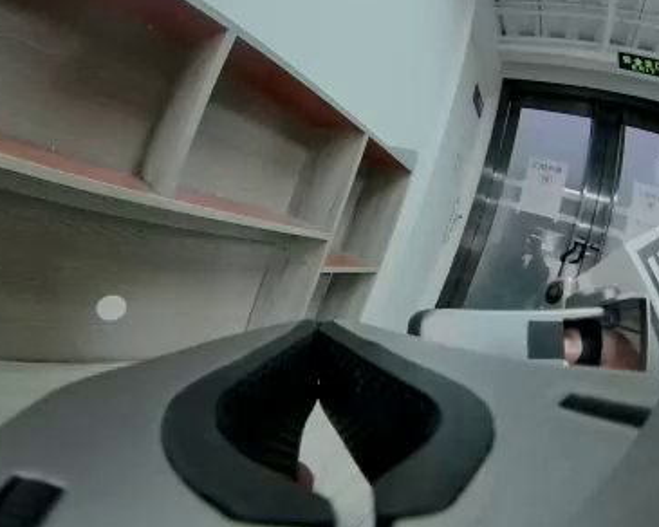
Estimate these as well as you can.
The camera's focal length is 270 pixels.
What distance separates the surface at x=417, y=67 from the camera in cm? Answer: roughly 75.7 centimetres
closest to cam between the surface at x=264, y=148 and the surface at x=280, y=239? Answer: the surface at x=264, y=148
Which sits in front relative to the camera, the surface at x=356, y=96 or the surface at x=408, y=291? Answer: the surface at x=356, y=96
What is the depth value of the surface at x=111, y=195 in cm? Answer: roughly 21.6 centimetres
Find the distance between the surface at x=479, y=284 and the camera. In cm, please. Answer: roughly 225.0 centimetres
